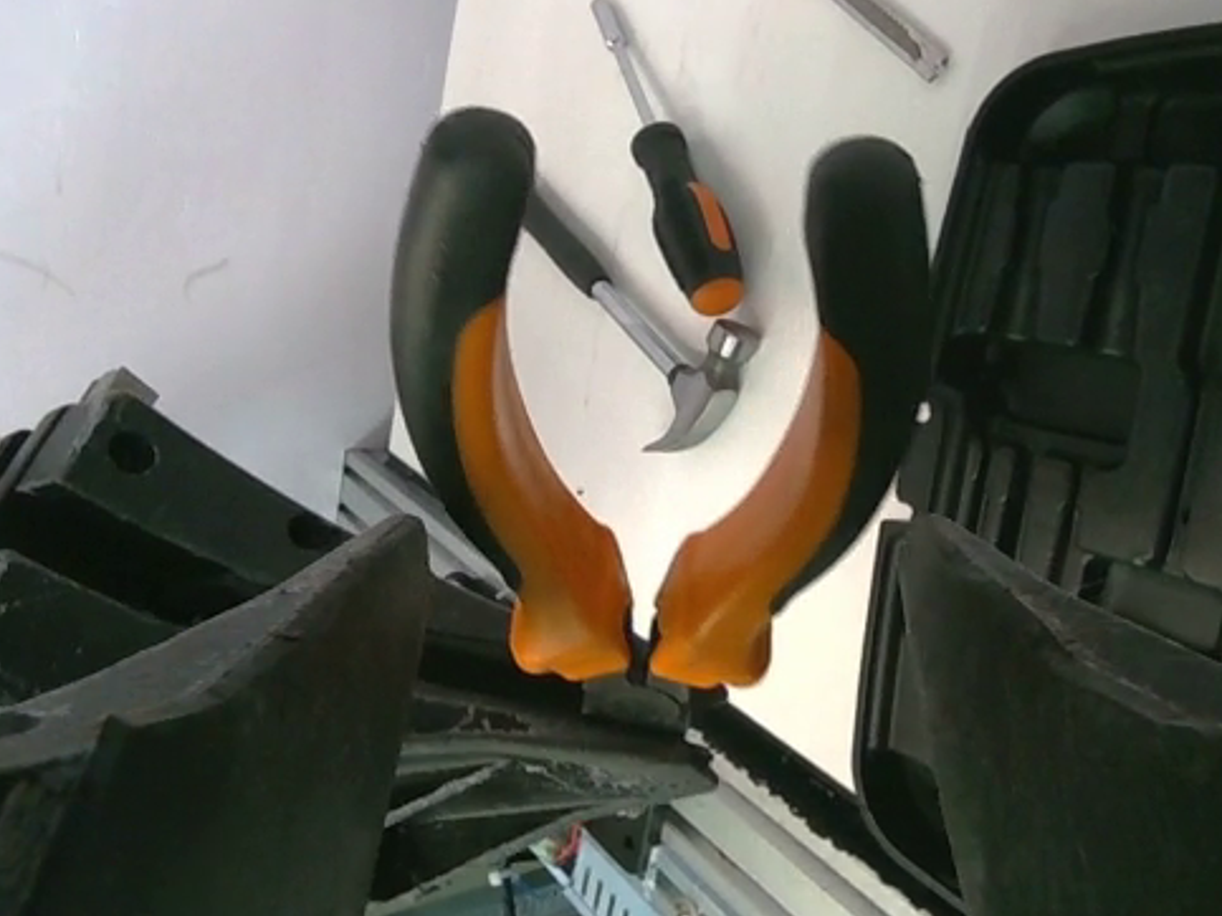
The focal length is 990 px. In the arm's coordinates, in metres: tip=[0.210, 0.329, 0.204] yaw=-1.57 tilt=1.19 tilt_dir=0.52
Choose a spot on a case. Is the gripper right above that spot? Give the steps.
Case: at (1205, 396)
Going straight down, the gripper lands at: (664, 531)
Gap right in the picture ≈ 0.007 m
Gap up in the picture ≈ 0.028 m
Picture right, in the arm's axes = (cos(yaw), sin(yaw)) = (cos(-1.57), sin(-1.57)) = (0.001, -1.000)
Picture up, in the arm's axes = (-sin(yaw), cos(yaw)) = (1.000, 0.001)
Move = gap right × picture right + gap up × picture up = 0.007 × (0.001, -1.000) + 0.028 × (1.000, 0.001) = (0.028, -0.007) m
Goal = tip + move = (0.210, 0.329) + (0.028, -0.007) = (0.238, 0.322) m
Length of the move = √(0.028² + (-0.007)²) = 0.029 m
Lined up (within 0.02 m)? 0.029 ≥ 0.02, so no
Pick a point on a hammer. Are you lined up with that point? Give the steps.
Hammer: at (704, 388)
Going straight down, the gripper lands at: (664, 531)
Gap right in the picture ≈ -0.196 m (measured in the arm's xy plane; from this camera angle, the point appears right of the landing spot)
Gap up in the picture ≈ 0.040 m
Picture right, in the arm's axes = (cos(yaw), sin(yaw)) = (cos(-1.57), sin(-1.57)) = (0.001, -1.000)
Picture up, in the arm's axes = (-sin(yaw), cos(yaw)) = (1.000, 0.001)
Move = gap right × picture right + gap up × picture up = -0.196 × (0.001, -1.000) + 0.040 × (1.000, 0.001) = (0.040, 0.196) m
Goal = tip + move = (0.210, 0.329) + (0.040, 0.196) = (0.250, 0.525) m
Length of the move = √(0.040² + 0.196²) = 0.200 m
Lined up (within 0.02 m)? 0.200 ≥ 0.02, so no
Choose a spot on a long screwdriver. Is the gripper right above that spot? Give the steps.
Long screwdriver: at (694, 231)
Going straight down, the gripper lands at: (664, 531)
Gap right in the picture ≈ -0.190 m (measured in the arm's xy plane; from this camera angle, the point appears right of the landing spot)
Gap up in the picture ≈ 0.104 m
Picture right, in the arm's axes = (cos(yaw), sin(yaw)) = (cos(-1.57), sin(-1.57)) = (0.001, -1.000)
Picture up, in the arm's axes = (-sin(yaw), cos(yaw)) = (1.000, 0.001)
Move = gap right × picture right + gap up × picture up = -0.190 × (0.001, -1.000) + 0.104 × (1.000, 0.001) = (0.104, 0.190) m
Goal = tip + move = (0.210, 0.329) + (0.104, 0.190) = (0.314, 0.519) m
Length of the move = √(0.104² + 0.190²) = 0.217 m
Lined up (within 0.02 m)? 0.217 ≥ 0.02, so no
